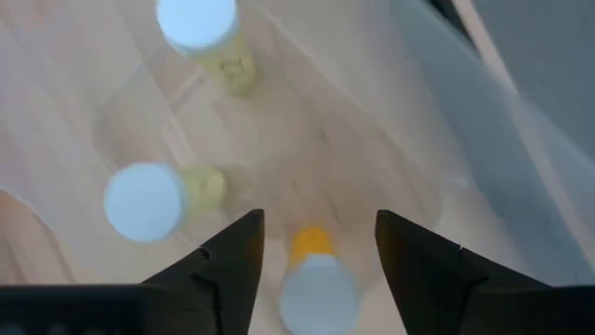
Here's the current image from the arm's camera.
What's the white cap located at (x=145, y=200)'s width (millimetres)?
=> 29 millimetres
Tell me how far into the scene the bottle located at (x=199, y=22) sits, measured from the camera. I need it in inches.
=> 4.0 inches
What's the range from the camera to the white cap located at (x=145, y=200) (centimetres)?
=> 11.1 centimetres
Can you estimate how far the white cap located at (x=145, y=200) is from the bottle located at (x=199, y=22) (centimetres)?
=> 6.6 centimetres
